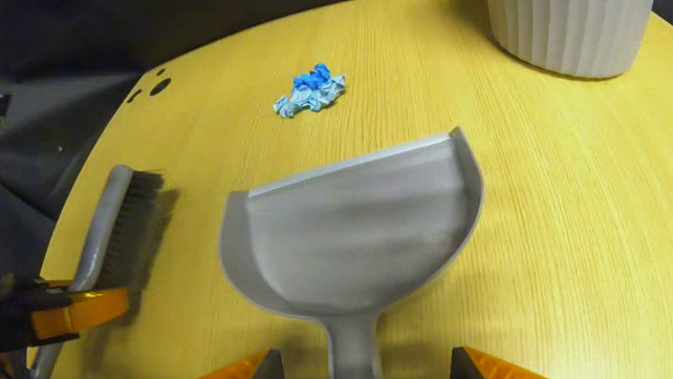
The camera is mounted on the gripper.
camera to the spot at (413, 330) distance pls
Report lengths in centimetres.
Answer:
18.3 centimetres
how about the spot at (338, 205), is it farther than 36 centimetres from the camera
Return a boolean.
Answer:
false
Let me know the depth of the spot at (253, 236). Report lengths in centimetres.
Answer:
25.5 centimetres
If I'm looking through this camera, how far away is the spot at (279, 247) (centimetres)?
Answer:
24.5 centimetres
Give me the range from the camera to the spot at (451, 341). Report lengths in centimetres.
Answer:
17.1 centimetres
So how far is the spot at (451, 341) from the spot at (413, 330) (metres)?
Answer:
0.025 metres
